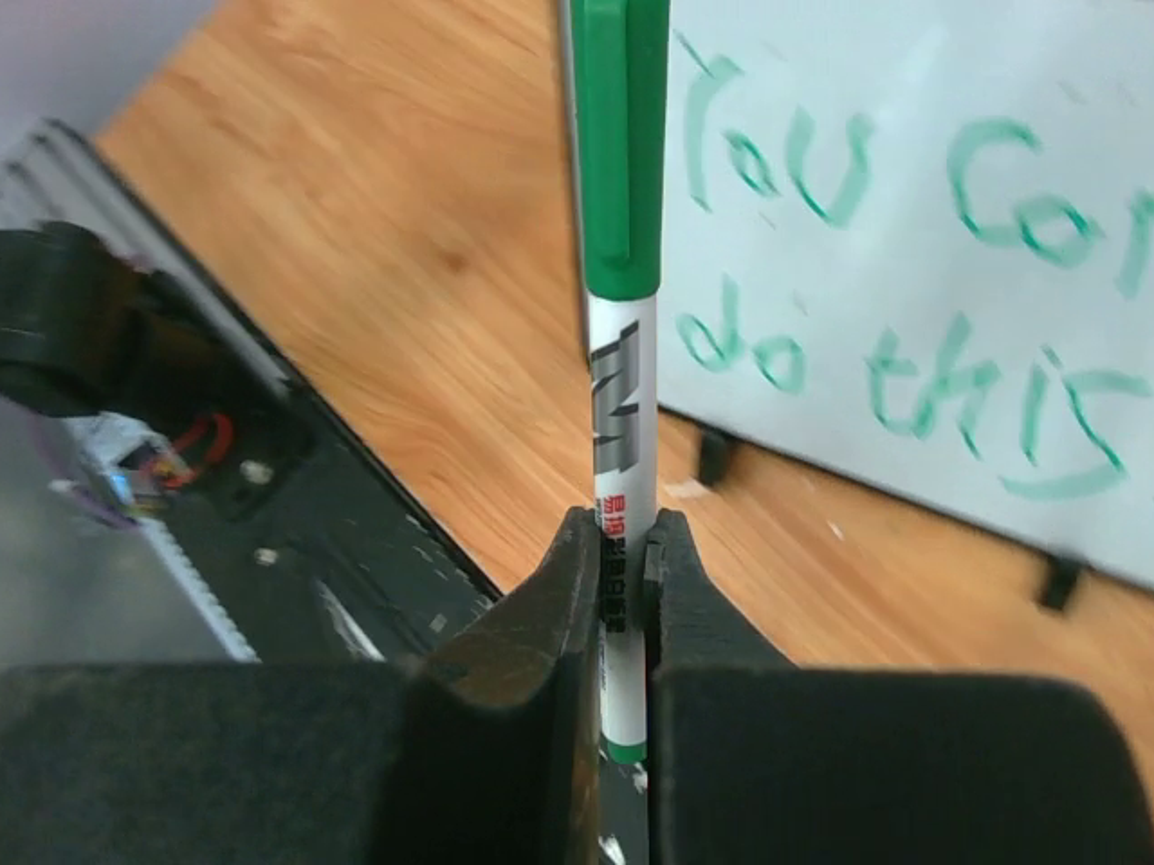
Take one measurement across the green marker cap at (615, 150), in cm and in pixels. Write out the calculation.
Real size ≈ 1.1 cm
Opposite edges: (577, 150), (662, 150)
Size in pixels = 662 - 577 = 85 px
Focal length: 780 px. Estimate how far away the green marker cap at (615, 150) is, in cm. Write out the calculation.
Distance = focal length × real size / size in pixels = 780 × 1.1 / 85 = 10.1 cm
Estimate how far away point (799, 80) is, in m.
0.255
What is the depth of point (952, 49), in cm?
22.7
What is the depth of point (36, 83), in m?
0.592
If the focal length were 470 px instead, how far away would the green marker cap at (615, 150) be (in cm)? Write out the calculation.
Distance = focal length × real size / size in pixels = 470 × 1.1 / 85 = 6.1 cm
